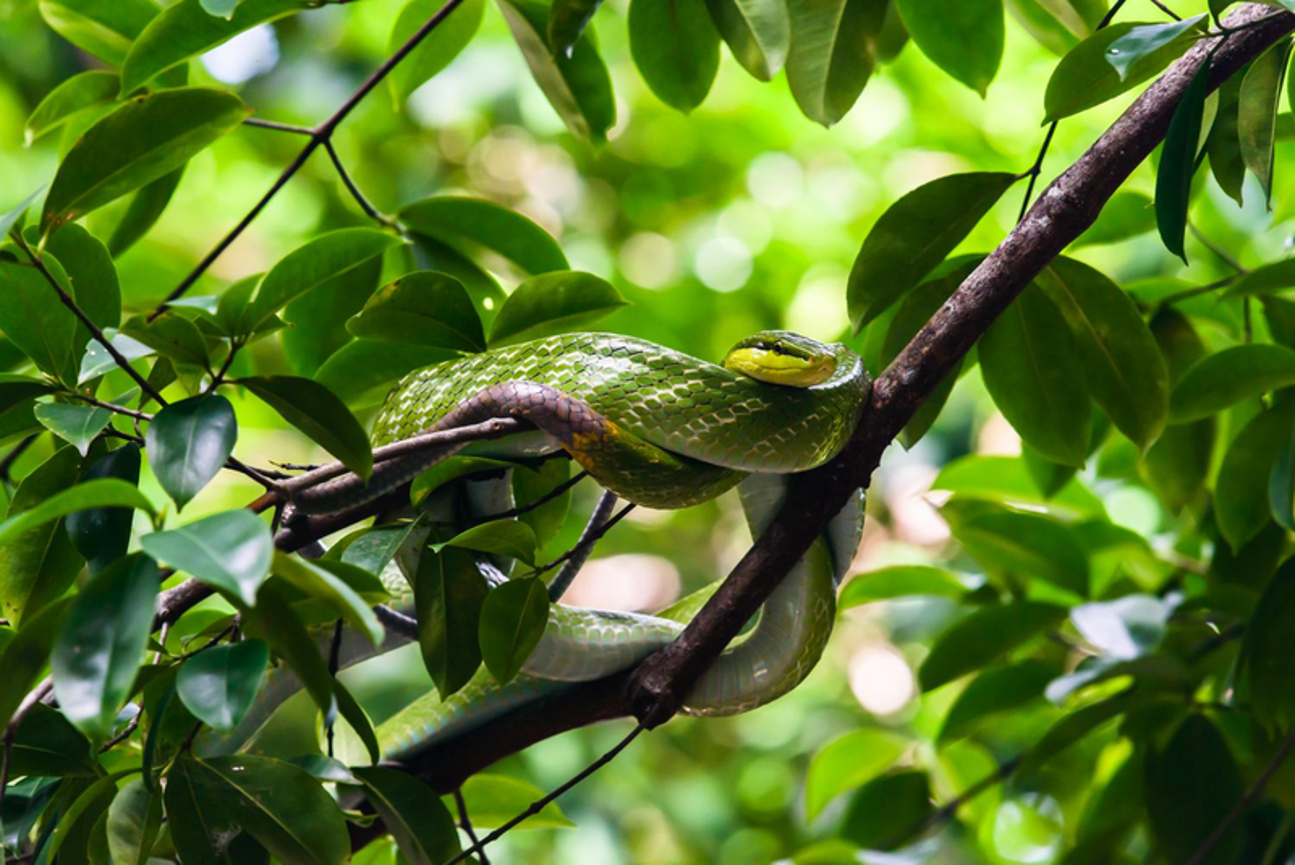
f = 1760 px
Q: In this picture, how far from the camera is the green leaf @ (138, 148)?
A: approximately 23.2 inches
Q: Which of the surface at (112, 609) and the surface at (682, 75) is at the greater distance from the camera?
A: the surface at (682, 75)
Q: Estimate the distance between the camera and the thin twig @ (88, 321).
A: approximately 21.6 inches
Q: What depth would a depth sensor at the camera report for the surface at (1140, 629)?
A: approximately 30.5 inches
